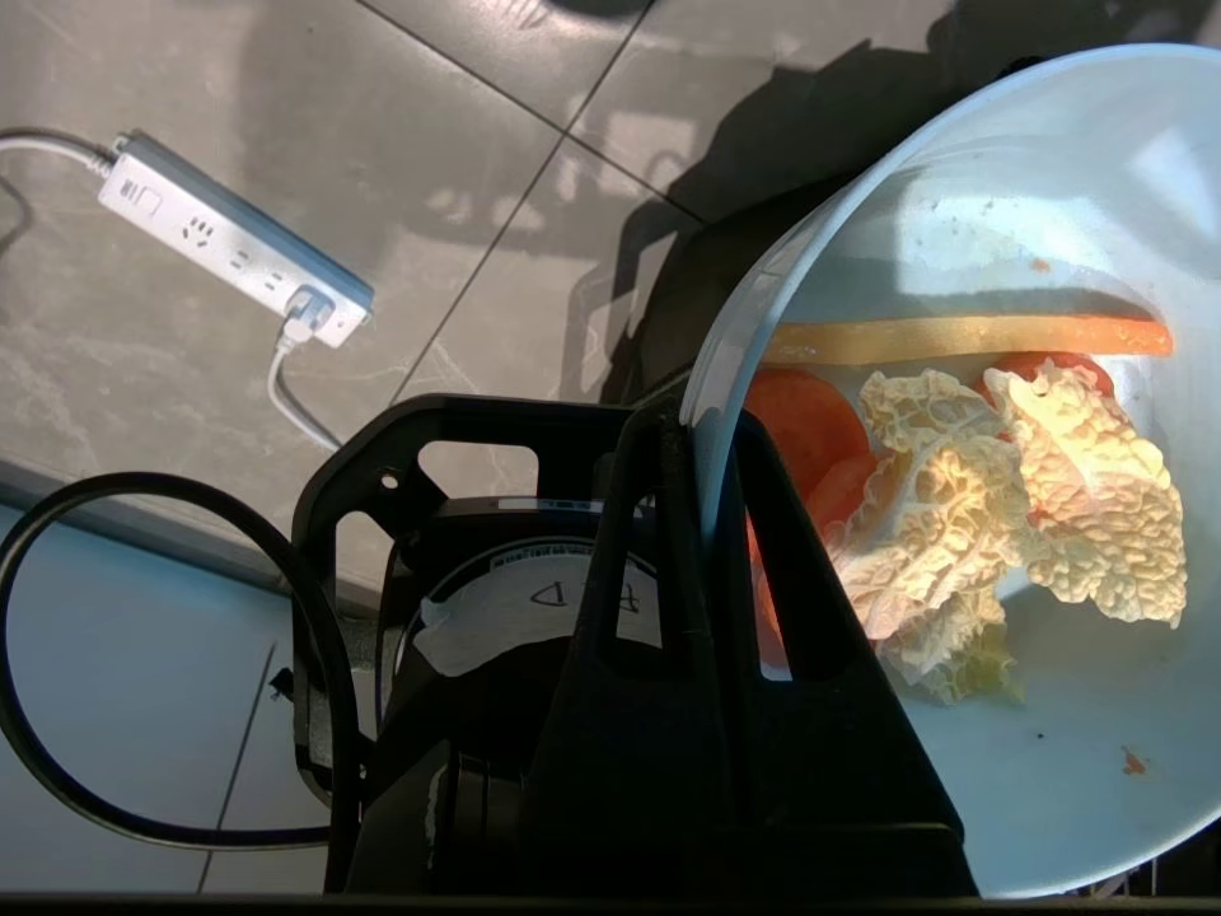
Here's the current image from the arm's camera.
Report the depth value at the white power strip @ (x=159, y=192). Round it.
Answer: About 61 centimeters.
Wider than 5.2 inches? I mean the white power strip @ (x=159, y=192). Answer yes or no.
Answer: No.
